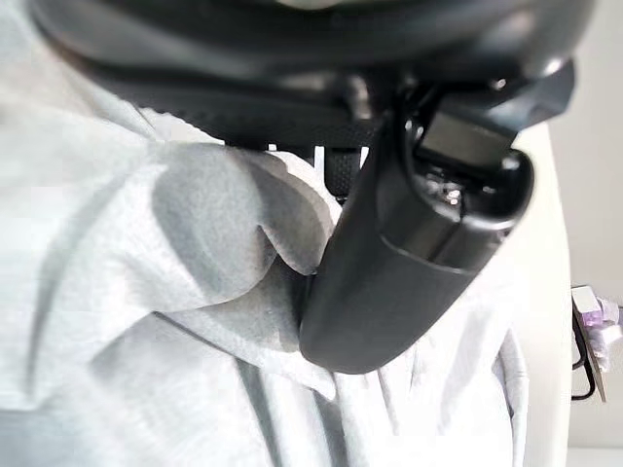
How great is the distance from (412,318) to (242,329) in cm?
4.8

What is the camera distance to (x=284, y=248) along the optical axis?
0.07m

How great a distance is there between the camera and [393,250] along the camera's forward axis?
62 millimetres

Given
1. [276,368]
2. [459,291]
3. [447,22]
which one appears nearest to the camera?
[447,22]

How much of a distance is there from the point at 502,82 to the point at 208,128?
0.06 m

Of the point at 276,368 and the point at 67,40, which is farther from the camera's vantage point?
the point at 276,368

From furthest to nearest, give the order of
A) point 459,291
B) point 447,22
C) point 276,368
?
point 276,368, point 459,291, point 447,22

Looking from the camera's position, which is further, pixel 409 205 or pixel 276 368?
pixel 276 368

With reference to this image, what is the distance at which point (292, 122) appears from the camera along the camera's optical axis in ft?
0.23

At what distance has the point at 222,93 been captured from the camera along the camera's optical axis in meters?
0.06

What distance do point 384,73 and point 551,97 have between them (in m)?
0.03

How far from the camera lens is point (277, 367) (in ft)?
0.29

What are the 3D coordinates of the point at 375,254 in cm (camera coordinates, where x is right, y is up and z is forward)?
(1.1, -0.2, 6.5)

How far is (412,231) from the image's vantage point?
0.189ft

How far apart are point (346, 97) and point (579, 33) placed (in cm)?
3.8

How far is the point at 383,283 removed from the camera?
0.07 metres

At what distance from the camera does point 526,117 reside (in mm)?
53

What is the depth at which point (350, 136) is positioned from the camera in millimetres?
75

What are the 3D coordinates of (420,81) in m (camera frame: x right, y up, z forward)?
(0.017, 0.030, 0.054)

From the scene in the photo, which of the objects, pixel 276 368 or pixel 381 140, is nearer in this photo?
pixel 381 140

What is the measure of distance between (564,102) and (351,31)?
39mm

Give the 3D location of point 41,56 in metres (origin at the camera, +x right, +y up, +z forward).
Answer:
(-0.113, 0.075, 0.114)
